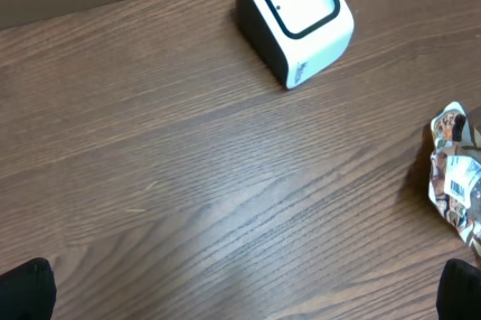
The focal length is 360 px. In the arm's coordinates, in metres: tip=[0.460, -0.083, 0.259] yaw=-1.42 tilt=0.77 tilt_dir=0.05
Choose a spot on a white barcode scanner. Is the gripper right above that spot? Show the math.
White barcode scanner: at (295, 20)
Spot straight below the gripper: (212, 270)
Offset right in the image ≈ 0.071 m
Offset up in the image ≈ 0.231 m
Image right, in the arm's axes = (cos(yaw), sin(yaw)) = (cos(-1.42), sin(-1.42)) = (0.150, -0.989)
Image up, in the arm's axes = (-sin(yaw), cos(yaw)) = (0.989, 0.150)
Move = offset right × image right + offset up × image up = 0.071 × (0.150, -0.989) + 0.231 × (0.989, 0.150) = (0.239, -0.036) m
Target = tip + move = (0.460, -0.083) + (0.239, -0.036) = (0.699, -0.119) m
Distance to move = √(0.239² + (-0.036)²) = 0.242 m
Lined up (within 0.02 m)? 0.242 ≥ 0.02, so no
